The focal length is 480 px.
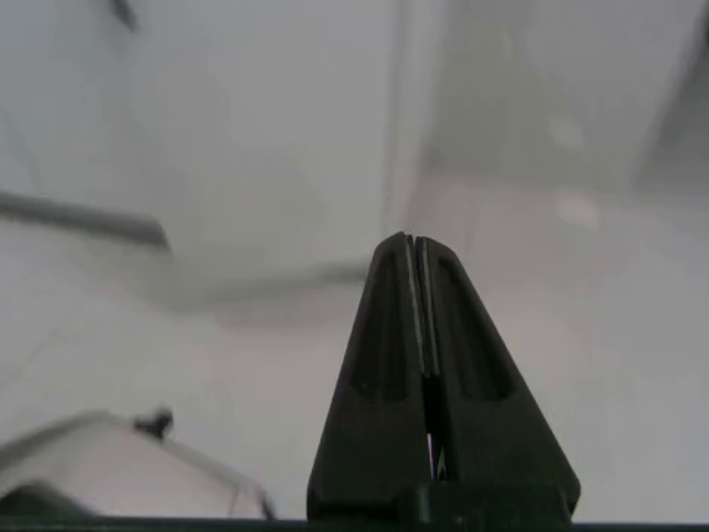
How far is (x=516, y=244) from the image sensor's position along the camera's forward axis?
1185mm

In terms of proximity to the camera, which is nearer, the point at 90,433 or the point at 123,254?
the point at 90,433

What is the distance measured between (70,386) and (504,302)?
0.878 m

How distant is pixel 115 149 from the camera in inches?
39.00

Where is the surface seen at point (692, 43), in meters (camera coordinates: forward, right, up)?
(1.066, 0.780, 0.515)

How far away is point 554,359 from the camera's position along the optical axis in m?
0.935

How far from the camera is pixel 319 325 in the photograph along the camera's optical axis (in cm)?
100.5

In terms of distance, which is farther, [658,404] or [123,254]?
[123,254]

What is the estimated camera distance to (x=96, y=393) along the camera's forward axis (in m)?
0.894

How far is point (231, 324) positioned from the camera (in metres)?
1.011

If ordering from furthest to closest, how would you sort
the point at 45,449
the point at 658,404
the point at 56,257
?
1. the point at 56,257
2. the point at 658,404
3. the point at 45,449

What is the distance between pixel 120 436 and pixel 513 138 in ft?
3.976

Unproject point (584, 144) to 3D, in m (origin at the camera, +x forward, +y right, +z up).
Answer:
(1.312, 0.641, 0.340)

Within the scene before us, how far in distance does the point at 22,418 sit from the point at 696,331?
4.325 ft

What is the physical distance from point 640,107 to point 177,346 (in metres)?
1.257

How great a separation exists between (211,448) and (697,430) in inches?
33.64

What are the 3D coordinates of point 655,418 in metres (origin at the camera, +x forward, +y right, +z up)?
(0.843, 0.546, -0.278)

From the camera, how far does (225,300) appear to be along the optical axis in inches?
41.74

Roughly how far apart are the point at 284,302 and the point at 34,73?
0.640 metres

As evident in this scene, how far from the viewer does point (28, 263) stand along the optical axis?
115.7 cm

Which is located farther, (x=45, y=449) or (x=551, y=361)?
(x=551, y=361)

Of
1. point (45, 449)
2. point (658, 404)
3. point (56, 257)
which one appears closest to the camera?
point (45, 449)

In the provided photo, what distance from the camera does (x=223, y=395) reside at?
0.890 metres
